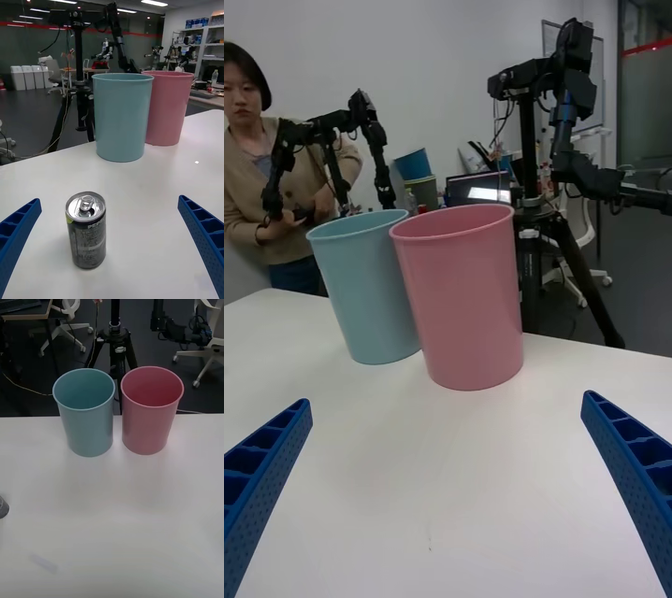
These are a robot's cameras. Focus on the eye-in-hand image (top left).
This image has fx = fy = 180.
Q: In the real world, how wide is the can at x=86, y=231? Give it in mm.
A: 51 mm.
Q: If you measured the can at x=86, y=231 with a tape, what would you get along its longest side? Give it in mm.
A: 110 mm.
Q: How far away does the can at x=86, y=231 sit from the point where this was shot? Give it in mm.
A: 223 mm.
